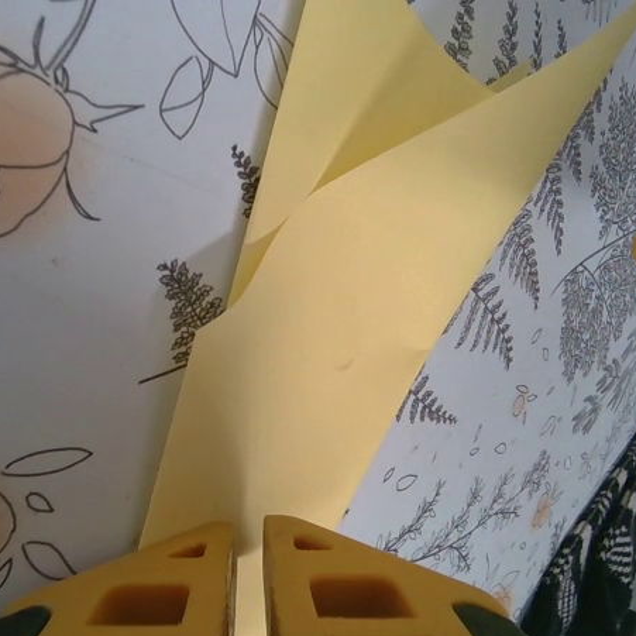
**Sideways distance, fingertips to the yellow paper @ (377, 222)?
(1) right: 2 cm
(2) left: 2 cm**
1

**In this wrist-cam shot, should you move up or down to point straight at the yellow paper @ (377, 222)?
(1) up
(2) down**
1

